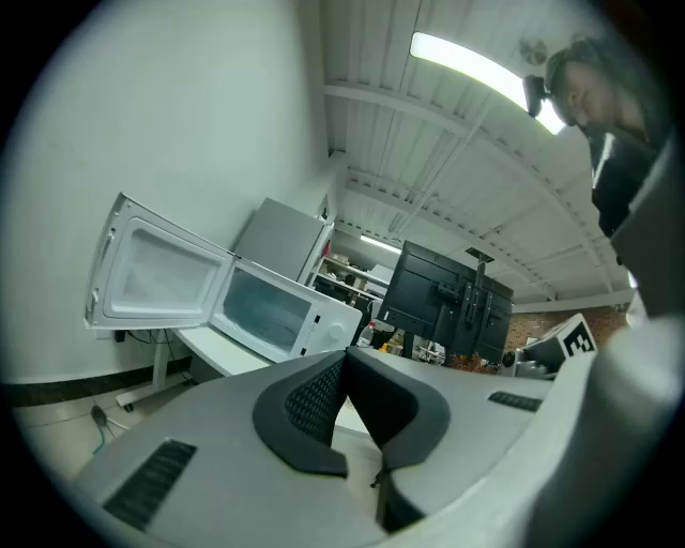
The estimated depth of the microwave seen at [288, 311] from the camera is 0.625 m.
Weighing point [239, 231] against point [331, 168] for camera distance, the nearer is point [239, 231].
In this photo, of point [362, 286] and point [331, 153], the one closer to the camera is point [331, 153].
The estimated depth of point [440, 305] from the camera is 1.164 m.
The distance from the camera to point [453, 333] comes out to 1.053 m.
The distance from the camera to point [406, 298] comes out to 1.226 m.
